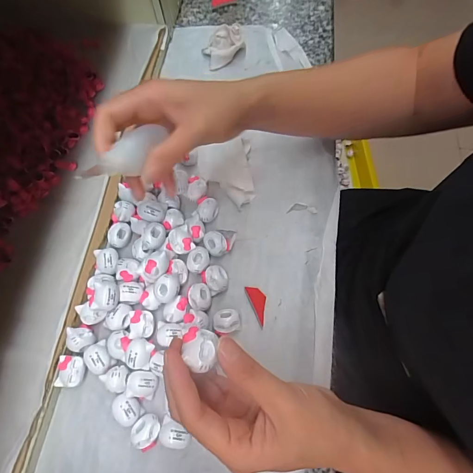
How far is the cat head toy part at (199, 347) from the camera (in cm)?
20.2
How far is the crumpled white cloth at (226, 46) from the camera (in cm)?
42.2
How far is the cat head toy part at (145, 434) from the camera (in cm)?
27.6
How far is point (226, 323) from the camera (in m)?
0.297
